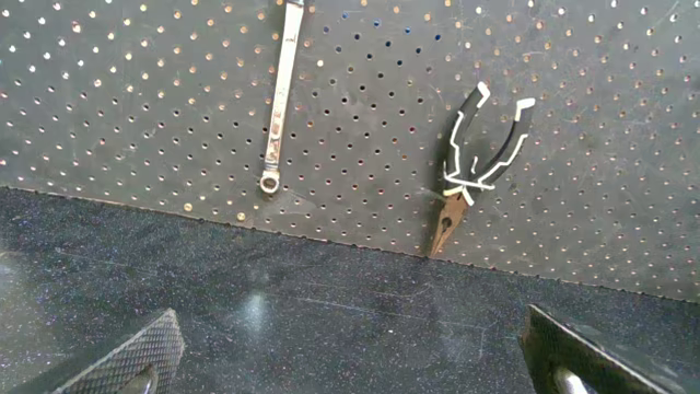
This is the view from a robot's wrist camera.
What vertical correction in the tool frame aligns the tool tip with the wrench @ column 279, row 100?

Up 1.4cm

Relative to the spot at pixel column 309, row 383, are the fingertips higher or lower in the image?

Higher

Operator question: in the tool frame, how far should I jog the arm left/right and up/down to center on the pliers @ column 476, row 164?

Right 10.9cm, then down 4.6cm

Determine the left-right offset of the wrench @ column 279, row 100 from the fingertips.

Left 6.9cm

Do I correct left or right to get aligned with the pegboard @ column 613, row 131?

Right

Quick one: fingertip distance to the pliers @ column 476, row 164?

About 27.4cm

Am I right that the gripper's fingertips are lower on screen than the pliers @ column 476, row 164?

Yes

